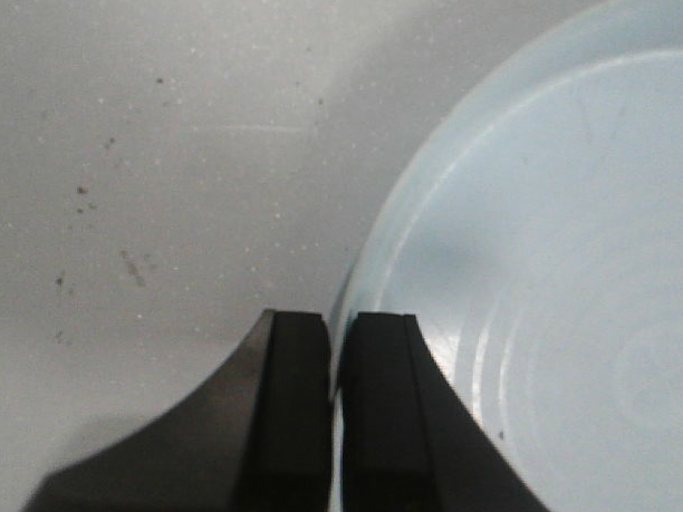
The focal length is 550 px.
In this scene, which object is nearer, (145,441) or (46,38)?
(145,441)

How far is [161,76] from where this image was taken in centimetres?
11.5

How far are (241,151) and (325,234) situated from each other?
0.087 ft

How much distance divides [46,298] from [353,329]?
0.220 ft

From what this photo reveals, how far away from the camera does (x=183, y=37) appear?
115mm

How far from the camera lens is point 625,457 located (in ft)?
0.477

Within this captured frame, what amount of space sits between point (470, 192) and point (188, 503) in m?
0.093

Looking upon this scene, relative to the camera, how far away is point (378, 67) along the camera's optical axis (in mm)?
121

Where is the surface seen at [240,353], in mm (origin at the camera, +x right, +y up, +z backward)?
(-17, -17, -95)

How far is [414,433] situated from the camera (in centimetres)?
8.0

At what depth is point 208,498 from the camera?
0.200 ft

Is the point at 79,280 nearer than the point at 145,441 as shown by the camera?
No

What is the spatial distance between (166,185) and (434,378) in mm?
70

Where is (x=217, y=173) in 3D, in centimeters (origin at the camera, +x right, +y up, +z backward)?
(-2.7, 1.8, -12.0)

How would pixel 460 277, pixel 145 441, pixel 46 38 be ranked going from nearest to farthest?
pixel 145 441 → pixel 46 38 → pixel 460 277

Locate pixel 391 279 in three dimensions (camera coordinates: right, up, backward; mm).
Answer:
(12, -6, -130)

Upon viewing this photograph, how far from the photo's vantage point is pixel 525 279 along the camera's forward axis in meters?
0.134

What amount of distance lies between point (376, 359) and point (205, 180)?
2.16 inches

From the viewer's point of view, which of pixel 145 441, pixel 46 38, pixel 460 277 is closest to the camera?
pixel 145 441

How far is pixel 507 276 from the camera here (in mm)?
134

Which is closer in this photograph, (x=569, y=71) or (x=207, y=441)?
(x=207, y=441)

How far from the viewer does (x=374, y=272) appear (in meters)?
0.129
